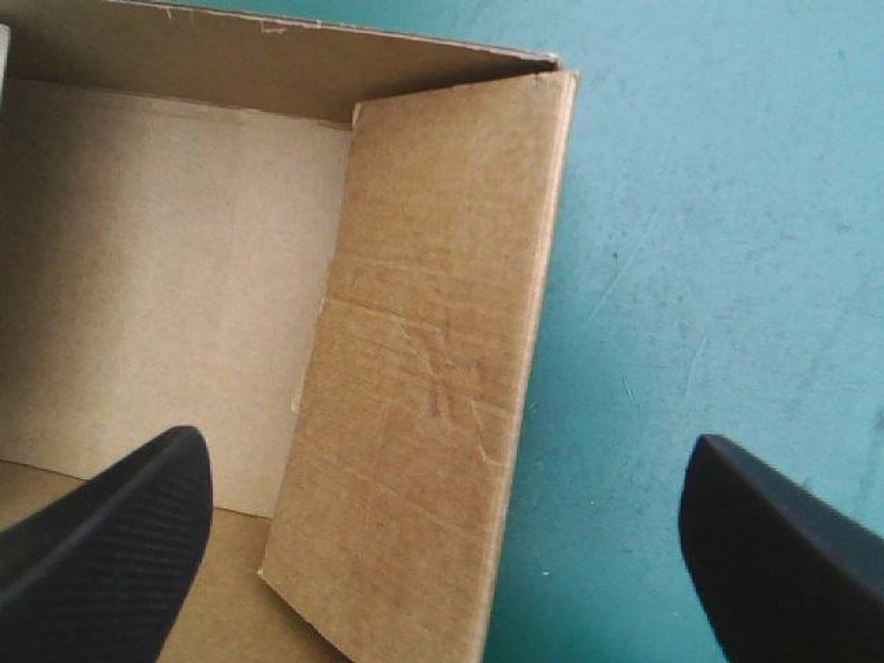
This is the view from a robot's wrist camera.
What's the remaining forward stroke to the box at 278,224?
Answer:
about 19.2 cm
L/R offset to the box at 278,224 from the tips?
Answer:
7.4 cm to the left
